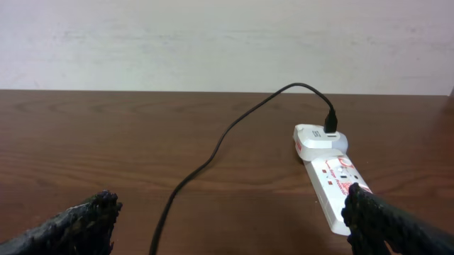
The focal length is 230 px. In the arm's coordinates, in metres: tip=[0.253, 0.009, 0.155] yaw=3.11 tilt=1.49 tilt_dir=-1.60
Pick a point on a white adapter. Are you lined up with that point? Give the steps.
White adapter: pixel (320, 147)
Going straight down, the gripper lands: below the image
Error right in the image ≈ 0.132 m
Error up in the image ≈ 0.208 m
Image right, in the arm's axes = (cos(yaw), sin(yaw)) = (cos(3.11), sin(3.11)) = (-1.000, 0.032)
Image up, in the arm's axes = (-sin(yaw), cos(yaw)) = (-0.032, -1.000)
Move = error right · image right + error up · image up = 0.132 · (-1.000, 0.032) + 0.208 · (-0.032, -1.000) = (-0.139, -0.204) m
Target = tip + move = (0.253, 0.009) + (-0.139, -0.204) = (0.114, -0.195) m
Distance to move = √((-0.139)² + (-0.204)²) = 0.247 m
Lined up (within 0.02 m)? 0.247 ≥ 0.02, so no
